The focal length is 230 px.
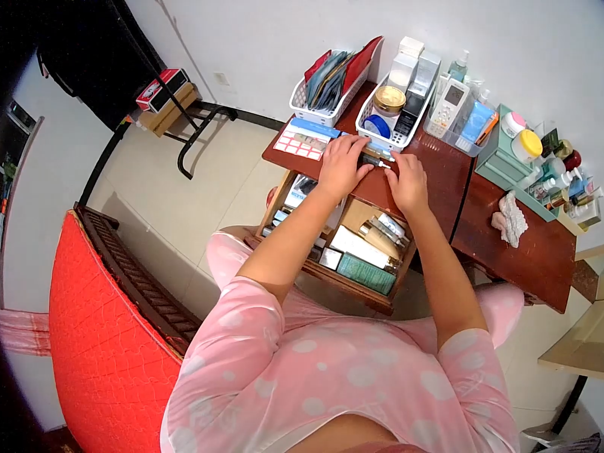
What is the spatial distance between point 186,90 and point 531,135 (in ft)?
4.742

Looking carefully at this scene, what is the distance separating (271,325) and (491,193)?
0.552m

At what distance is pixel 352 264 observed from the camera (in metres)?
0.527

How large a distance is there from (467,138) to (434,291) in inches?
14.94

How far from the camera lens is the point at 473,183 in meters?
0.429

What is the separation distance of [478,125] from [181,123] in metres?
1.520

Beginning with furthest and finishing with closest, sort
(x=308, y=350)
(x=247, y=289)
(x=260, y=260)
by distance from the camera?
(x=260, y=260), (x=247, y=289), (x=308, y=350)

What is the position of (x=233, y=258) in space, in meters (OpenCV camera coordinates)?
(-0.159, 0.071, 0.513)

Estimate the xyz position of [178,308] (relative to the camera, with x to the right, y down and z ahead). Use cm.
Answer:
(-49.9, 31.0, 78.1)

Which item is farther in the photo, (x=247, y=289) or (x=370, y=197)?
(x=370, y=197)

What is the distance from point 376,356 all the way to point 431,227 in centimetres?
24.1

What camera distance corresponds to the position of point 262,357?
0.805 feet

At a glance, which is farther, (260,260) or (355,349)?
(260,260)

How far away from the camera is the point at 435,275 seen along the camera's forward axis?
1.158 ft

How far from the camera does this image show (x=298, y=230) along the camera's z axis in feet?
1.305

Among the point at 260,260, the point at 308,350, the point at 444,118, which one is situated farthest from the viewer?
the point at 444,118

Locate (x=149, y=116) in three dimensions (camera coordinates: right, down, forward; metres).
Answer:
(-0.914, -0.628, 1.022)

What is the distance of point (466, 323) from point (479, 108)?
0.463m

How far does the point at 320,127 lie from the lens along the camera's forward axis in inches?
20.35

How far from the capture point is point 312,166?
51.7 cm

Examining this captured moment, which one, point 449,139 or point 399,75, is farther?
point 449,139

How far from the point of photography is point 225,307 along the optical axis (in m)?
0.295

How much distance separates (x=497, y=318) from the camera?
361 mm
